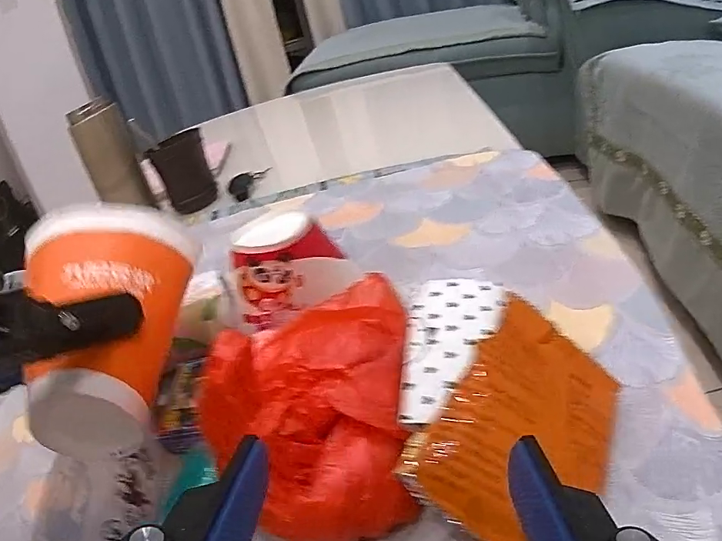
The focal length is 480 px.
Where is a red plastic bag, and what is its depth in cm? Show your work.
Position in the image: (317, 385)
Endpoints: (285, 326), (369, 538)
Size in the image = sqrt((369 - 285)^2 + (538 - 326)^2) = 228 px
Physical size ≈ 9.5 cm
Depth = focal length * physical size / size in the image = 480 * 9.5 / 228 = 20.0 cm
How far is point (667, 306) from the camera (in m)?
0.772
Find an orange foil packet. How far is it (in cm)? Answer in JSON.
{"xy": [531, 382], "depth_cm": 18.2}
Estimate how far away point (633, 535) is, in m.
0.072
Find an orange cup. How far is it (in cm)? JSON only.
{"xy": [91, 399], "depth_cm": 14.2}
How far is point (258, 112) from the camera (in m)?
0.928
